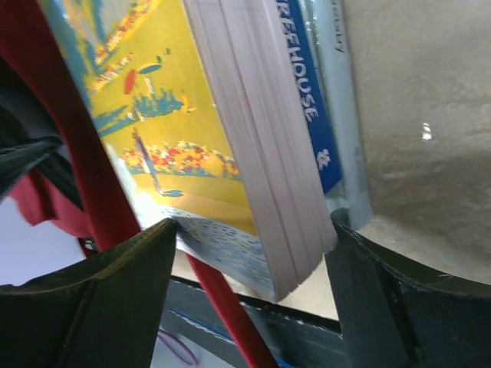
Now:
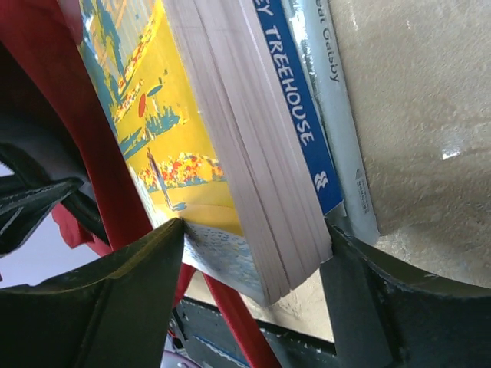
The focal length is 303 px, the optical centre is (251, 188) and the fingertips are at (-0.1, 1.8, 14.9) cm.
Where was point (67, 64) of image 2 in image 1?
[21, 16]
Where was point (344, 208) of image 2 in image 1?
[342, 187]
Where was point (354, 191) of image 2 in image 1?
[351, 169]
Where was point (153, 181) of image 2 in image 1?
[139, 163]
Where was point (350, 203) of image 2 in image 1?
[348, 182]
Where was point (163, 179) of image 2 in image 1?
[153, 163]
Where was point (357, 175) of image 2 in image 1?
[356, 153]
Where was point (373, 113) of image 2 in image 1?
[375, 88]
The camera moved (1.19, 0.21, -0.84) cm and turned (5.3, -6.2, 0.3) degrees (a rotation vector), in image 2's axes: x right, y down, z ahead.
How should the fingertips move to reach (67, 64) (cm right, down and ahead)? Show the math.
Same point in image 1: (21, 16)
Lens distortion: small
Without the rotation = (21, 16) rotated by (-5.3, 6.2, -0.3) degrees = (77, 63)
Shift in x = 77 − 67 = 10 px
Pixels from centre = 77 − 251 = -174 px
Depth = (focal length × move right − pixels from centre × move ahead) ÷ shift = (303 × 1.19 − (-174) × (-0.84)) ÷ 10 = (360.57 − 146.16) ÷ 10 = 214.41 ÷ 10 = 21.4 cm
Right of the camera ≈ -13.2 cm
Down from the camera ≈ -9.0 cm
Offset = (right, down, depth) − fingertips = (-13.2, -9.0, 21.4) − (-0.1, 1.8, 14.9) = (-13.1, -10.8, 6.5) cm
Between the fingers? no
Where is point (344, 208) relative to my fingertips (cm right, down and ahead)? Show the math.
Same point in image 1: (342, 187)
Lens distortion: small
Without the rotation = (342, 187) rotated by (-5.3, 6.2, -0.3) degrees = (380, 215)
Shift in x = 380 − 344 = 36 px
Pixels from centre = 380 − 251 = 129 px
Depth = (focal length × move right − pixels from centre × move ahead) ÷ shift = (303 × 1.19 − 129 × (-0.84)) ÷ 36 = (360.57 − (-108.36)) ÷ 36 = 468.93 ÷ 36 = 13.0 cm
Right of the camera = (x − centre x) × depth ÷ focal length = (344 − 251) × 13.0 ÷ 303 = 4.0 cm
Down from the camera = (y − centre y) × depth ÷ focal length = (208 − 188) × 13.0 ÷ 303 = 0.9 cm
Offset = (right, down, depth) − fingertips = (4.0, 0.9, 13.0) − (-0.1, 1.8, 14.9) = (4.1, -0.9, -1.9) cm
Between the fingers? no
